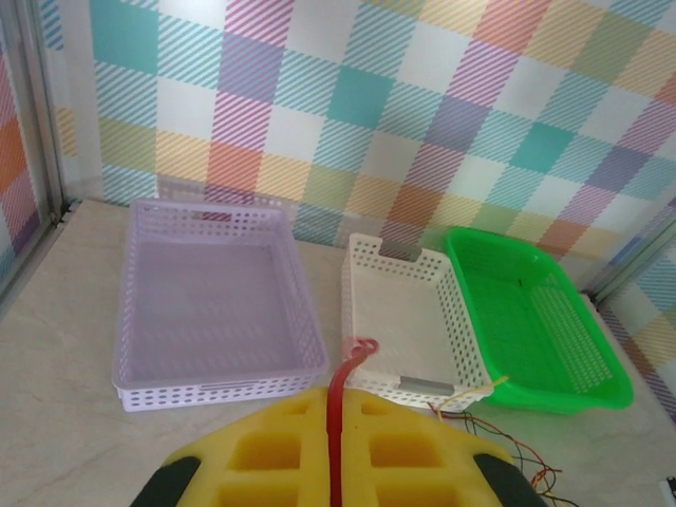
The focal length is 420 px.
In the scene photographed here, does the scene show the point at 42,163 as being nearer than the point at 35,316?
No

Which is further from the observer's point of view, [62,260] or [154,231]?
[154,231]

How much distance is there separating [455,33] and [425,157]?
0.675 ft

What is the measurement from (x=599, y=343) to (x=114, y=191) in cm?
89.8

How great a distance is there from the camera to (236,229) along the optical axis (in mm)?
744

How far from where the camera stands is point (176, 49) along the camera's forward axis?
593 millimetres

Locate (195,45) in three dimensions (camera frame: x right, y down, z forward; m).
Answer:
(-0.196, -0.301, 0.593)

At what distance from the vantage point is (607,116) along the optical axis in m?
0.71

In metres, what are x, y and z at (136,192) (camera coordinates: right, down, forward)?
(-0.354, -0.113, 0.749)

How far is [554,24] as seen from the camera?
1.982 feet

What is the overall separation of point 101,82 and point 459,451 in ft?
2.38

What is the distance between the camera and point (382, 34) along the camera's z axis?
0.60 metres

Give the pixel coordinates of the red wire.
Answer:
(338, 407)

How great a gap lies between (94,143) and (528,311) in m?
0.88

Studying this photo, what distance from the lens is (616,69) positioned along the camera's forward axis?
654 mm

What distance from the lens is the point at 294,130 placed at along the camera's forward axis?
69.1 cm

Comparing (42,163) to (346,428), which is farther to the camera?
(42,163)

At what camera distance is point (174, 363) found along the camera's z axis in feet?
1.84
